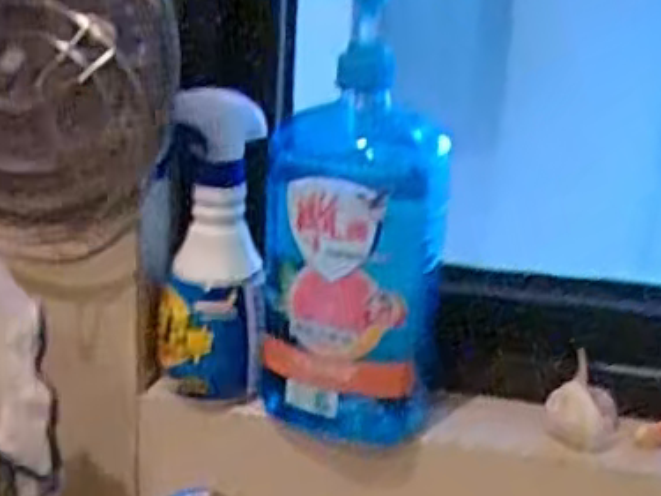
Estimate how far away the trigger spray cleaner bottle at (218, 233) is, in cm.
65.0
